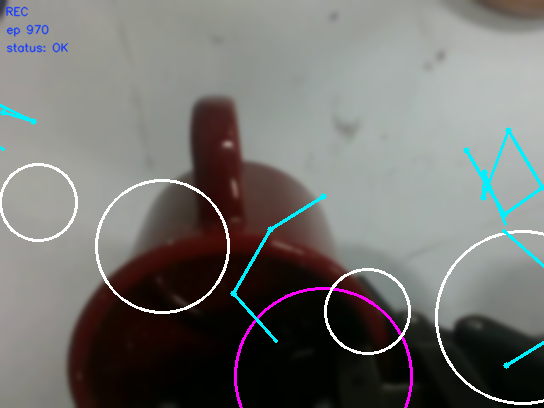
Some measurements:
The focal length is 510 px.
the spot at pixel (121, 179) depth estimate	372 mm
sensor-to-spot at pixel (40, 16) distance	378 mm
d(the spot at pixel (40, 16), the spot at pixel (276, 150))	198 mm
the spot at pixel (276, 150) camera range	373 mm
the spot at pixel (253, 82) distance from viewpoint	376 mm
